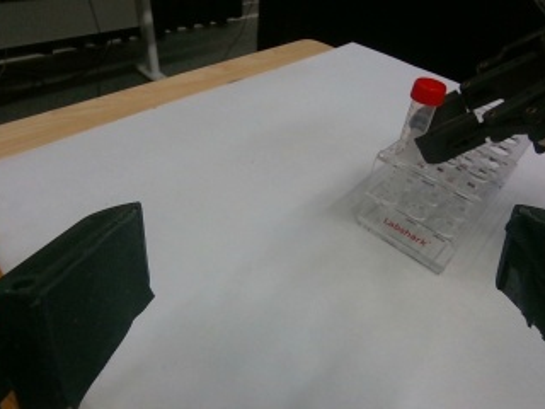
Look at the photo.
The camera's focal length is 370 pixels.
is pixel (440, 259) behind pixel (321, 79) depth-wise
No
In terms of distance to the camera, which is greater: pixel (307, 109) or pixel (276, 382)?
Pixel (307, 109)
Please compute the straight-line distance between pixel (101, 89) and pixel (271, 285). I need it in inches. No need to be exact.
Approximately 68 inches
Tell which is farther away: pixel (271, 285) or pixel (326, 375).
Pixel (271, 285)
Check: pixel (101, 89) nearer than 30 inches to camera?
No
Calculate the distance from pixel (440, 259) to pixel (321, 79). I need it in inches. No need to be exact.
Approximately 13 inches
